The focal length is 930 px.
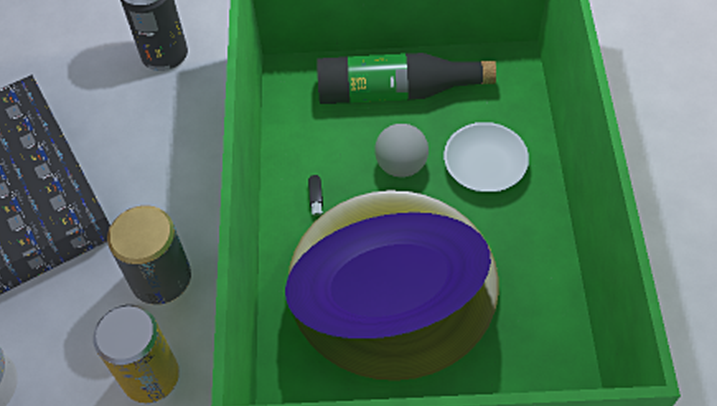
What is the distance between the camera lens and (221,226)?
2.946ft

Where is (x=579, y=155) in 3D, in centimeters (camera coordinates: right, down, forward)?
(25.5, -5.4, 107.9)

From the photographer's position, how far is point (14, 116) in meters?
1.19

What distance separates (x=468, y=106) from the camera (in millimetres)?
1235

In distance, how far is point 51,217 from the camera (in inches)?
43.76

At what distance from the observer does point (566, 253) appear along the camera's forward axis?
111.6 centimetres

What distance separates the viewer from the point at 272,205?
1.16 m

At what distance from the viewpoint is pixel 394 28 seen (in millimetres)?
1259

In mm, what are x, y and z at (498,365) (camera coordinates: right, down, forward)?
(156, 181, 1045)

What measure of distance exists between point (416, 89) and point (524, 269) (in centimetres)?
27.4

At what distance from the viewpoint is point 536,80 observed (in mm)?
1254

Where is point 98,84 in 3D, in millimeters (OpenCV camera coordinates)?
(-357, -162, 1279)

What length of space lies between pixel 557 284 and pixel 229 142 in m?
0.42

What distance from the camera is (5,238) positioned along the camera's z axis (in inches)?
43.22
